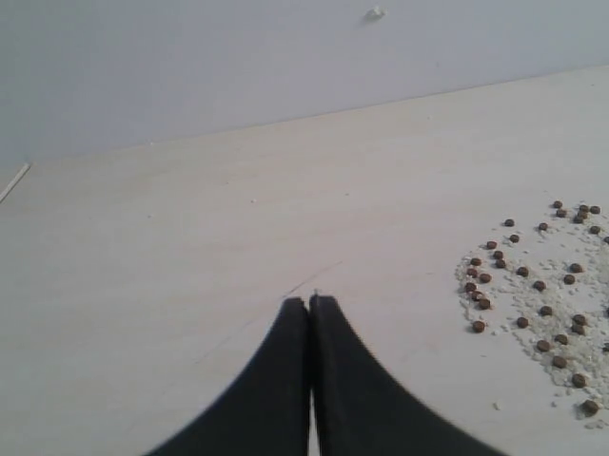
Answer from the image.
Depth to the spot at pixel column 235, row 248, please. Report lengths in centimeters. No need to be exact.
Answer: The depth is 46 centimeters.
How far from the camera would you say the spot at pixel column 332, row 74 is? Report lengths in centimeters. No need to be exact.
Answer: Looks like 67 centimeters.
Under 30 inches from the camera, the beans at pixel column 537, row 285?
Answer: yes
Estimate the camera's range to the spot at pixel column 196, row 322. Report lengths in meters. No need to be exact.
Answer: Close to 0.38 meters.
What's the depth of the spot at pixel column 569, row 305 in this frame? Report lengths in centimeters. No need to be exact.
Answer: Its depth is about 34 centimeters.
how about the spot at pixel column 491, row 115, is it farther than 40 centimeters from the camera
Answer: yes
